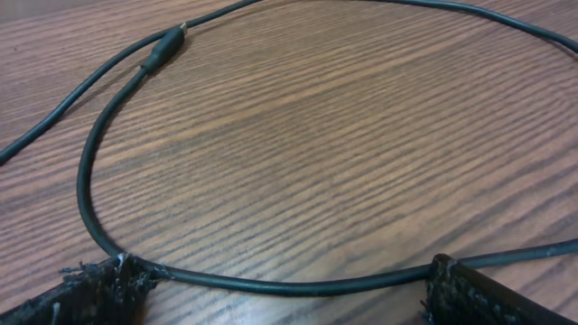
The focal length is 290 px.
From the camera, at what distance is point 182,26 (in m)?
0.184

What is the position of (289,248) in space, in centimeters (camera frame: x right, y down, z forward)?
(0.1, 3.2, 10.6)

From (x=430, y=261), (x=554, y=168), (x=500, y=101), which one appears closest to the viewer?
(x=430, y=261)

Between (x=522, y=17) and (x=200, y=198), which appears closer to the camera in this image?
(x=200, y=198)

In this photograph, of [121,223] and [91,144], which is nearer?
[121,223]

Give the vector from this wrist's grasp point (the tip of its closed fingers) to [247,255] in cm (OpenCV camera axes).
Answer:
(-1.4, -0.1, 1.0)

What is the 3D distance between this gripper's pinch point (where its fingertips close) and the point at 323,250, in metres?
0.017

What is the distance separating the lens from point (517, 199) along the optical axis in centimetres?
11.5

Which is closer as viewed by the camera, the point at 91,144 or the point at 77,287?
the point at 77,287

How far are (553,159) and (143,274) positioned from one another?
17.0cm

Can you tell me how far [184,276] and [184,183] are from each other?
0.039 metres

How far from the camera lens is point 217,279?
9.9cm

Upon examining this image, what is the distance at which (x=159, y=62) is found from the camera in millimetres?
168

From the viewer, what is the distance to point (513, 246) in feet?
0.341

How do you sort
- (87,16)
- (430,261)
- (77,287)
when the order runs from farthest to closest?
(87,16)
(430,261)
(77,287)

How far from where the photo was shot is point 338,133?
0.138m

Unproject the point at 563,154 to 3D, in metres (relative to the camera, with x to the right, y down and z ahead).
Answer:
(0.120, -0.003, 0.126)

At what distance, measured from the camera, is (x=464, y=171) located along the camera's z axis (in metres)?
0.123

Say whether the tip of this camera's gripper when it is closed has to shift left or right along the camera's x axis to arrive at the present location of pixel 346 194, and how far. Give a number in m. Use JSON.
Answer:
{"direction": "right", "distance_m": 0.024}

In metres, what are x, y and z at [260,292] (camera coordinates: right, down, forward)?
(-0.009, 0.044, 0.097)

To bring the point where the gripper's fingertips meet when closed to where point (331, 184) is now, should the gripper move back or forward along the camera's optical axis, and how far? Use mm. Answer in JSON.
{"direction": "forward", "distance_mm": 27}

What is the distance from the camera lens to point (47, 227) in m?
0.114

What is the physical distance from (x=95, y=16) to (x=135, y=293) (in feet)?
0.682

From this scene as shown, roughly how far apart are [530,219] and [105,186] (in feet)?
0.560

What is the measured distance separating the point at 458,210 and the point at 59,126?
0.187 metres

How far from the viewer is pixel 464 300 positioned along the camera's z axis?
7.7 centimetres

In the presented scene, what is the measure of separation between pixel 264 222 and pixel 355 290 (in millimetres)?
40
